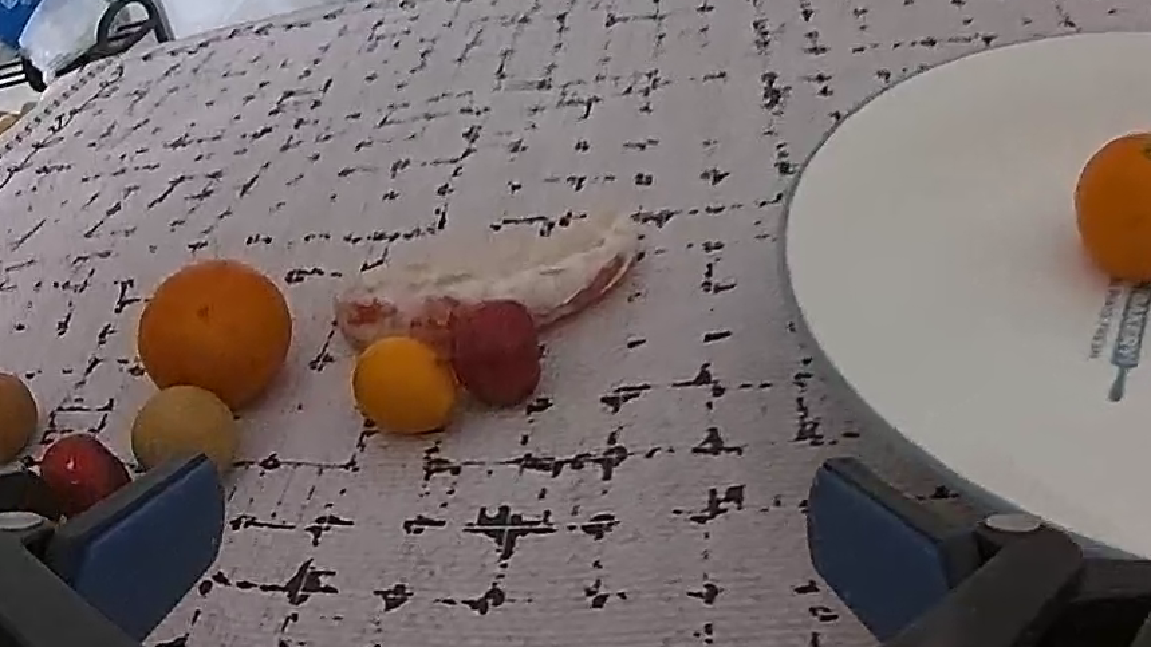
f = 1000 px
Q1. To get to the white plate located at column 949, row 294, must the peeled pomelo segment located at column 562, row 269 move right or left in the picture?
A1. right

Q2. Would the red fruit located at column 495, row 336 turn out narrow enough for fingers spreading to 5 cm? Answer yes or no.
A2. yes

Q3. Along the horizontal axis of the image, is the white plate located at column 949, row 294 left or right of the red fruit located at column 495, row 336?
A3. right

